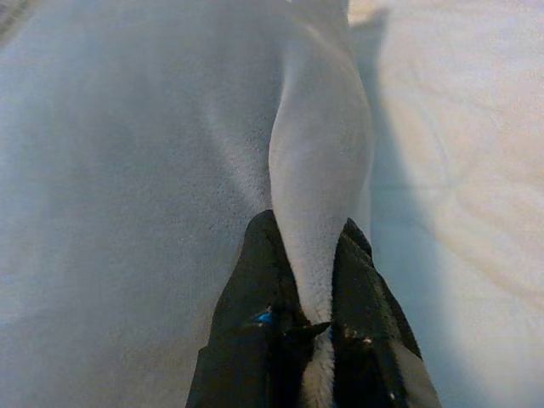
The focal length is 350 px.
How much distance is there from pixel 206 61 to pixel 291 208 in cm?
7.9

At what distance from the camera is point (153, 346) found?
90 millimetres

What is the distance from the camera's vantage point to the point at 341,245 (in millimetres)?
71

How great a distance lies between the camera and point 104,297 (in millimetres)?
98

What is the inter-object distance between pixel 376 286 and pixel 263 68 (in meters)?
0.088

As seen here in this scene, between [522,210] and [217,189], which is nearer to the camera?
[217,189]

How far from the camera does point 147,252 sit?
0.341 ft

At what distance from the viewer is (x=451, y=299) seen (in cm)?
17.8

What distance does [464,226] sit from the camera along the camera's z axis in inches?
7.62

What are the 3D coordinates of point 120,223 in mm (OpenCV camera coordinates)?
(-47, 7, 109)

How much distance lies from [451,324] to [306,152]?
0.139 metres

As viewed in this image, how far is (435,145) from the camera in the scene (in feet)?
0.753

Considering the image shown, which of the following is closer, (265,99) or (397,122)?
(265,99)

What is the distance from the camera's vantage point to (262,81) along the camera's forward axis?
12.0 centimetres

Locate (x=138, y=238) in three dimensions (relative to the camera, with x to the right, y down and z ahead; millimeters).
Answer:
(-40, 12, 106)

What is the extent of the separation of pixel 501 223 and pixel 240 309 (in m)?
0.181

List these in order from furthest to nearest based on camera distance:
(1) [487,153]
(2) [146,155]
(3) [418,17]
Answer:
(3) [418,17]
(1) [487,153]
(2) [146,155]

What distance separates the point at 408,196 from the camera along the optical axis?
0.218m

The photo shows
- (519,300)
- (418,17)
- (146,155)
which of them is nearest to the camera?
(146,155)

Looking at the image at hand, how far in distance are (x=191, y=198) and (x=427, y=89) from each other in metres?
0.224

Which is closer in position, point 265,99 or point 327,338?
point 327,338

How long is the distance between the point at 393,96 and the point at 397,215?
109 millimetres

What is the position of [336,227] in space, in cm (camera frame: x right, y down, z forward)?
(1.4, 0.6, 7.3)
